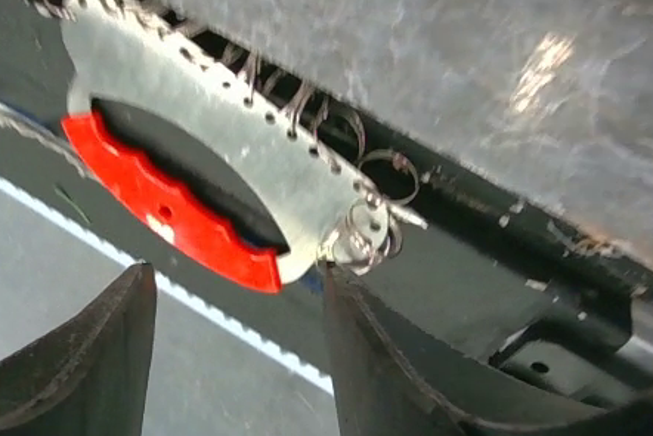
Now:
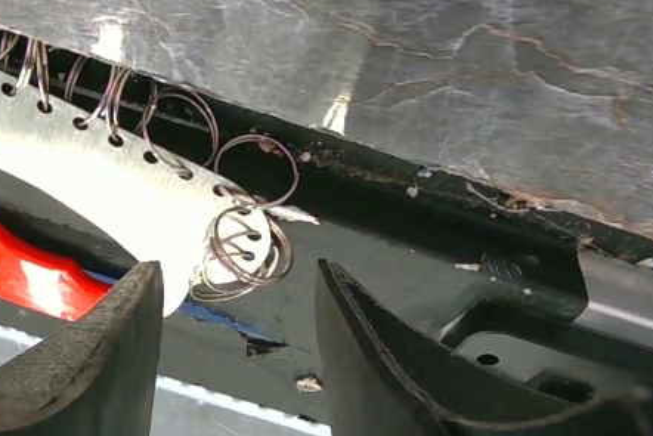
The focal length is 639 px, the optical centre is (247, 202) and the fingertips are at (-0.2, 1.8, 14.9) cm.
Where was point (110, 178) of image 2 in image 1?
[279, 163]
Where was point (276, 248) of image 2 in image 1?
[390, 240]
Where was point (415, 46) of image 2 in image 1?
[524, 104]
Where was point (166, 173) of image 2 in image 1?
[321, 166]
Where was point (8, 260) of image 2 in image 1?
[182, 212]
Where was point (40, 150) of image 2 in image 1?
[235, 132]
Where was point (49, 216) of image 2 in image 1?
[223, 185]
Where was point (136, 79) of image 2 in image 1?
[317, 93]
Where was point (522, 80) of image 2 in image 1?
[597, 141]
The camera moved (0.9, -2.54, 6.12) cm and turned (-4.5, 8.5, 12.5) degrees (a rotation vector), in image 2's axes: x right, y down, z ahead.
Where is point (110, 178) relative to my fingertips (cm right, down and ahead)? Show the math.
Same point in image 1: (279, 163)
Lens distortion: small
Without the rotation = (279, 163) rotated by (4.5, -8.5, -12.5) degrees = (170, 117)
Shift in y = 117 - 178 = -61 px
Pixels from centre = 117 - 202 = -85 px
Depth = (focal length * move down - pixels from centre * move ahead) / shift = (639 * (-2.54) - (-85) * 6.12) / (-61) = (-1623.06 - (-520.2)) / (-61) = -1102.86 / (-61) = 18.1 cm
Right of the camera = (x - centre x) * depth / focal length = (110 - 247) * 18.1 / 639 = -3.9 cm
Down from the camera = (y - centre y) * depth / focal length = (178 - 202) * 18.1 / 639 = -0.7 cm
Offset = (right, down, depth) - fingertips = (-3.9, -0.7, 18.1) - (-0.2, 1.8, 14.9) = (-3.7, -2.5, 3.2) cm
Between the fingers? no
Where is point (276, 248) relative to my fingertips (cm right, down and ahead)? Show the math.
Same point in image 1: (390, 240)
Lens distortion: small
Without the rotation = (390, 240) rotated by (4.5, -8.5, -12.5) degrees = (293, 169)
Shift in y = 169 - 248 = -79 px
Pixels from centre = 169 - 202 = -33 px
Depth = (focal length * move down - pixels from centre * move ahead) / shift = (639 * (-2.54) - (-33) * 6.12) / (-79) = (-1623.06 - (-201.96)) / (-79) = -1421.1 / (-79) = 18.0 cm
Right of the camera = (x - centre x) * depth / focal length = (276 - 247) * 18.0 / 639 = 0.8 cm
Down from the camera = (y - centre y) * depth / focal length = (248 - 202) * 18.0 / 639 = 1.3 cm
Offset = (right, down, depth) - fingertips = (0.8, 1.3, 18.0) - (-0.2, 1.8, 14.9) = (1.0, -0.5, 3.1) cm
Between the fingers? no
